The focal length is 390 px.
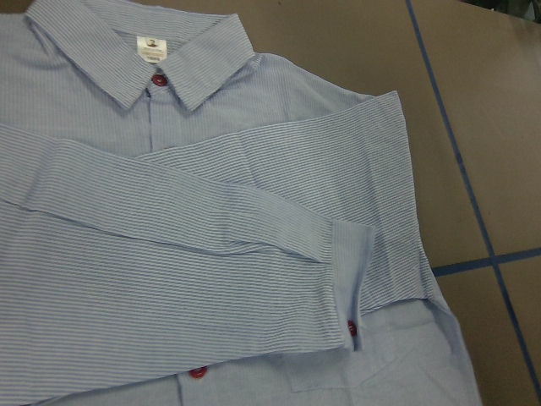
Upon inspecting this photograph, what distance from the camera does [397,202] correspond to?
419mm

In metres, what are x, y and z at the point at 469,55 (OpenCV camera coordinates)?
(0.293, -0.221, 0.578)

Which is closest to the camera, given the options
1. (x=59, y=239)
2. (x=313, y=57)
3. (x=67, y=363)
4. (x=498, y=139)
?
(x=67, y=363)

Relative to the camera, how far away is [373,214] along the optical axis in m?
0.40

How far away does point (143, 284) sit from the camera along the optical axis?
0.937ft

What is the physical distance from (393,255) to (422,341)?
0.282ft

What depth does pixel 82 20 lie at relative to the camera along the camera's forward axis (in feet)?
1.08

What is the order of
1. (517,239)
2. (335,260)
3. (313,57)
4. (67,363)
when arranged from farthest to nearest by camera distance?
(517,239)
(313,57)
(335,260)
(67,363)

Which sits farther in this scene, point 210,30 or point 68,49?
point 210,30

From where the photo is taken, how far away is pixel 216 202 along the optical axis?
1.094 feet

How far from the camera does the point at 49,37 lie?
1.038 ft

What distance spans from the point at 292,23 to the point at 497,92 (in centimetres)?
34.3

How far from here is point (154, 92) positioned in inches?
13.37

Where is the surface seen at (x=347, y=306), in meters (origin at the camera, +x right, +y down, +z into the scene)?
(0.069, 0.091, 0.354)

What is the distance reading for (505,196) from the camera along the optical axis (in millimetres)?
508

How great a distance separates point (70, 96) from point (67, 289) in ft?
0.49

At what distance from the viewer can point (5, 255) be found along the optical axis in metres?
0.26

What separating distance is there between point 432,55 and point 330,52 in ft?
0.58

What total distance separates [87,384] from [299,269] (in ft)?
0.60

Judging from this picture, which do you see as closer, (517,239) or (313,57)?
(313,57)

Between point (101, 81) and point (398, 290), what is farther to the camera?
point (398, 290)

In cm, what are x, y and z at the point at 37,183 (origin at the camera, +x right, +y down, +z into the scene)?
(-16.5, -1.6, 27.8)

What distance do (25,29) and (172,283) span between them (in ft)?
0.77
